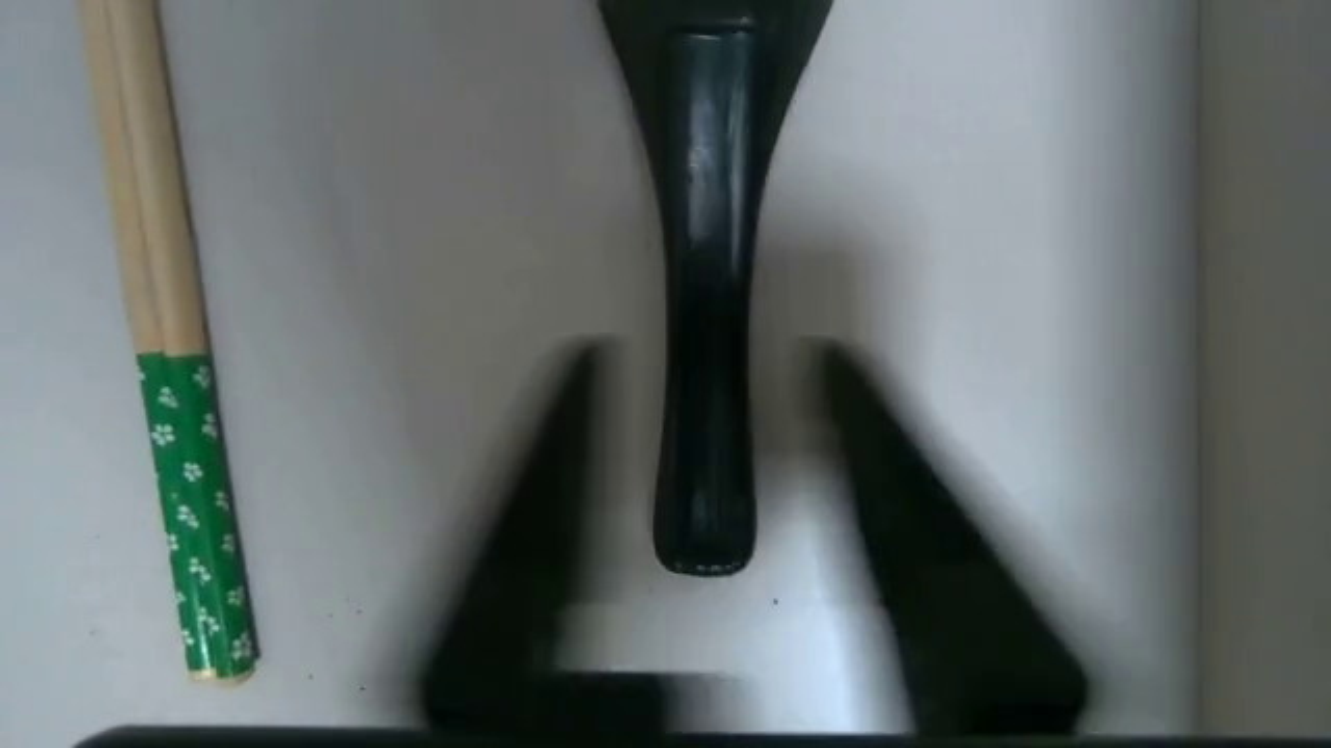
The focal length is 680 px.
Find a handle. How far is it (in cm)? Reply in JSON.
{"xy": [703, 478], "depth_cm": 14.0}
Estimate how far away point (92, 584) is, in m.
0.16
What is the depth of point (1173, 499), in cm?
14.8
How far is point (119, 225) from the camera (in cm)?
14.4
